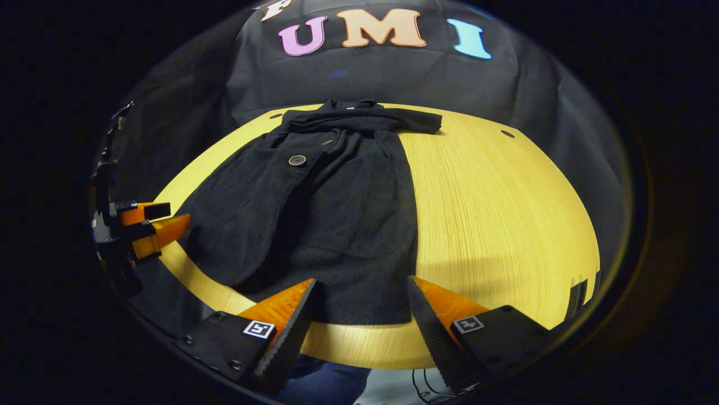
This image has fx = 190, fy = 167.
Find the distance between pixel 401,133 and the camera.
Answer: about 34.5 cm
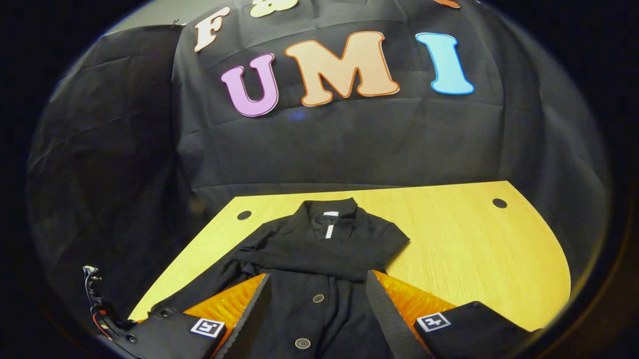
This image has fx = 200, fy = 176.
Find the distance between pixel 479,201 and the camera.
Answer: about 44.4 cm
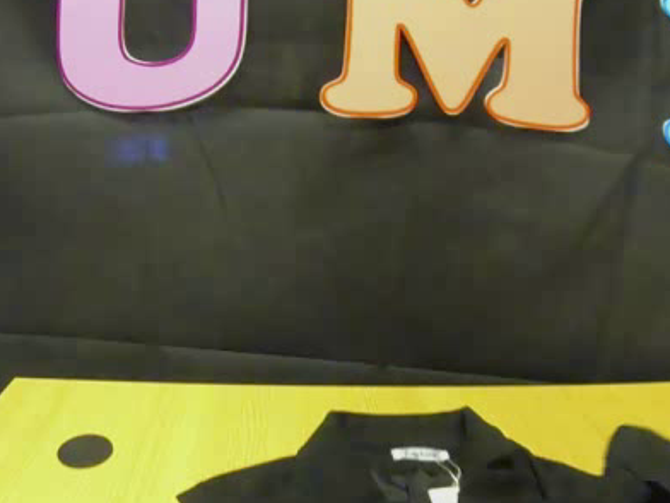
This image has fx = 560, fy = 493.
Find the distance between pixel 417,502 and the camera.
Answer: about 34.8 cm
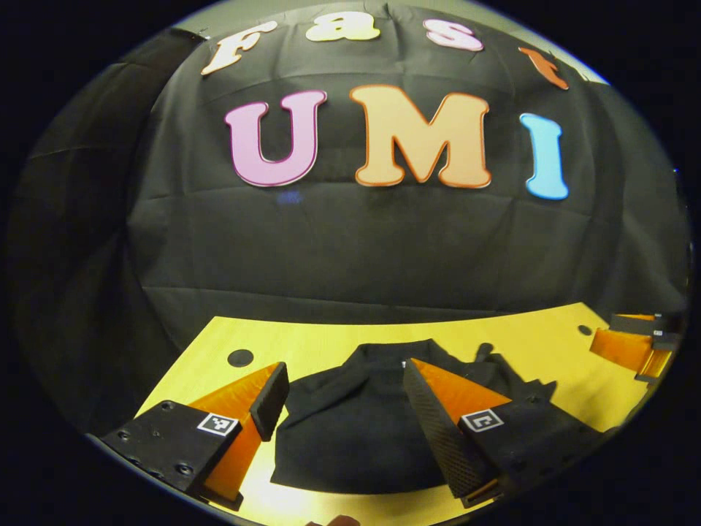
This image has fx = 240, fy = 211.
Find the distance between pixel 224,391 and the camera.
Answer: about 8.8 cm
